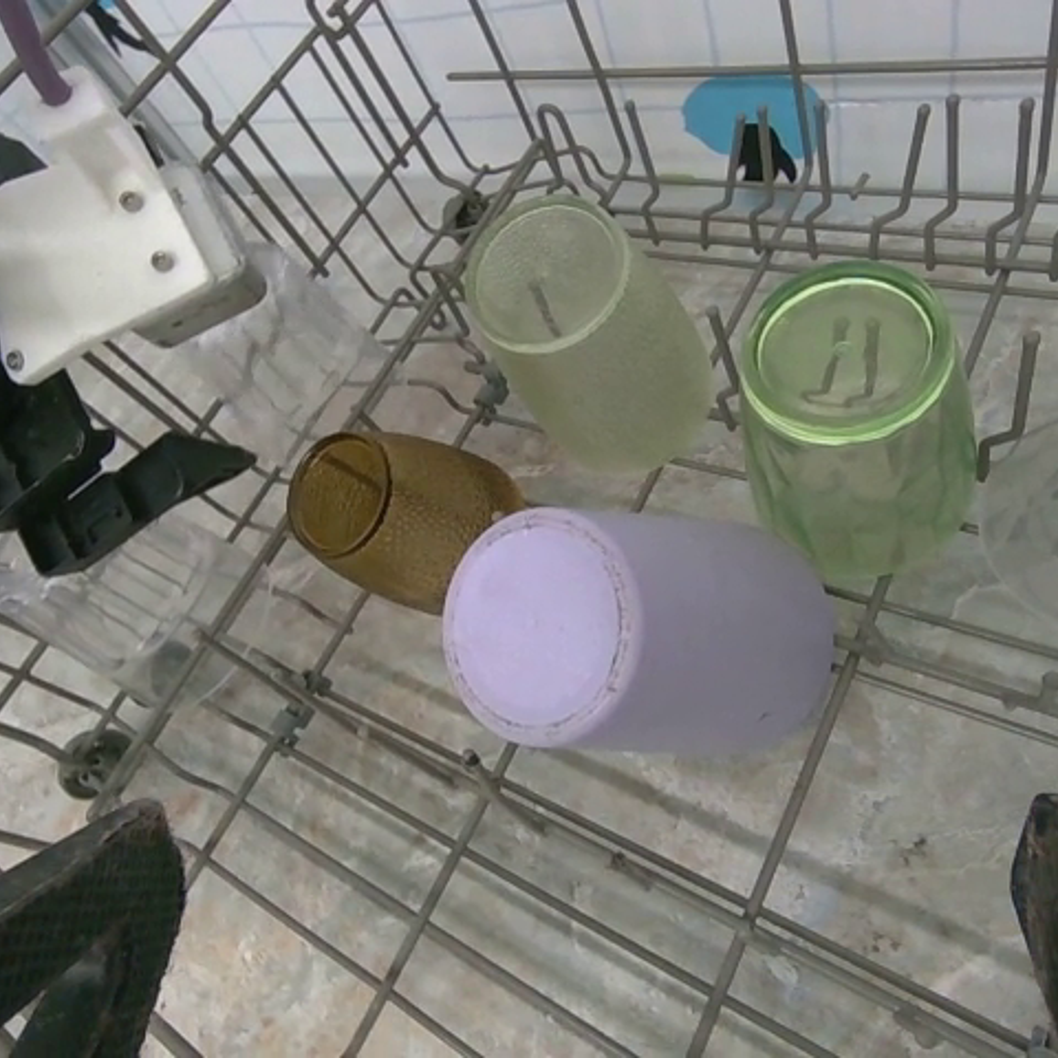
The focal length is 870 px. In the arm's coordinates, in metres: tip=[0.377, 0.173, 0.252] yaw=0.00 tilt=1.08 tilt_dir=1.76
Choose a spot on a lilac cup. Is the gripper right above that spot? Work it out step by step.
Lilac cup: pixel (635, 633)
Where the gripper would land: (839, 1016)
Gap right in the image: about -0.020 m
Gap up in the image: about 0.070 m
Image right, in the arm's axes = (cos(yaw), sin(yaw)) = (cos(0.00), sin(0.00)) = (1.000, 0.000)
Image up, in the arm's axes = (-sin(yaw), cos(yaw)) = (0.000, 1.000)
Move = gap right * image right + gap up * image up = -0.020 * (1.000, 0.000) + 0.070 * (0.000, 1.000) = (-0.020, 0.070) m
Goal = tip + move = (0.377, 0.173) + (-0.020, 0.070) = (0.357, 0.243) m
Distance to move = sqrt((-0.020)^2 + 0.070^2) = 0.073 m
Lined up (within 0.02 m)? 0.073 >= 0.02, so no
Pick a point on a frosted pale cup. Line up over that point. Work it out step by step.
Frosted pale cup: pixel (587, 331)
Where the gripper would land: (839, 1016)
Gap right in the image: about -0.036 m
Gap up in the image: about 0.190 m
Image right, in the arm's axes = (cos(yaw), sin(yaw)) = (cos(0.00), sin(0.00)) = (1.000, 0.000)
Image up, in the arm's axes = (-sin(yaw), cos(yaw)) = (0.000, 1.000)
Move = gap right * image right + gap up * image up = -0.036 * (1.000, 0.000) + 0.190 * (0.000, 1.000) = (-0.036, 0.190) m
Goal = tip + move = (0.377, 0.173) + (-0.036, 0.190) = (0.341, 0.363) m
Distance to move = sqrt((-0.036)^2 + 0.190^2) = 0.193 m
Lined up before moving (within 0.02 m)? 0.193 >= 0.02, so no
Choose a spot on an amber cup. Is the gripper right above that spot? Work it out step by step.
Amber cup: pixel (393, 514)
Where the gripper would land: (839, 1016)
Gap right in the image: about -0.121 m
Gap up in the image: about 0.155 m
Image right, in the arm's axes = (cos(yaw), sin(yaw)) = (cos(0.00), sin(0.00)) = (1.000, 0.000)
Image up, in the arm's axes = (-sin(yaw), cos(yaw)) = (0.000, 1.000)
Move = gap right * image right + gap up * image up = -0.121 * (1.000, 0.000) + 0.155 * (0.000, 1.000) = (-0.121, 0.155) m
Goal = tip + move = (0.377, 0.173) + (-0.121, 0.155) = (0.256, 0.328) m
Distance to move = sqrt((-0.121)^2 + 0.155^2) = 0.197 m
Lined up (within 0.02 m)? 0.197 >= 0.02, so no
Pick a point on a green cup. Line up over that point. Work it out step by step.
Green cup: pixel (856, 408)
Where the gripper would land: (839, 1016)
Gap right in the image: about 0.042 m
Gap up in the image: about 0.149 m
Image right, in the arm's axes = (cos(yaw), sin(yaw)) = (cos(0.00), sin(0.00)) = (1.000, 0.000)
Image up, in the arm's axes = (-sin(yaw), cos(yaw)) = (0.000, 1.000)
Move = gap right * image right + gap up * image up = 0.042 * (1.000, 0.000) + 0.149 * (0.000, 1.000) = (0.042, 0.149) m
Goal = tip + move = (0.377, 0.173) + (0.042, 0.149) = (0.419, 0.322) m
Distance to move = sqrt(0.042^2 + 0.149^2) = 0.155 m
Lined up before moving (within 0.02 m)? 0.155 >= 0.02, so no
